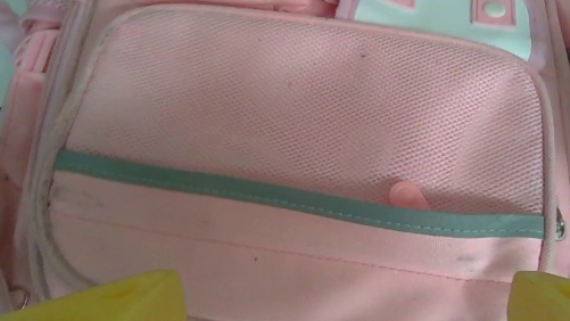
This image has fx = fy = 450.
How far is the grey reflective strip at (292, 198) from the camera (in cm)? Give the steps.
Physical size ≈ 20.5 cm
Edge pixels: (56, 166), (543, 233)
Apparent size = √((543 - 56)² + (233 - 166)²) = 492 px
Distance = focal length × physical size / apparent size = 450 × 20.5 / 492 = 18.8 cm
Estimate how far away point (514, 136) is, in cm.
20.9
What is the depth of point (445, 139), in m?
0.207
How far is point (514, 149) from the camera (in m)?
0.207
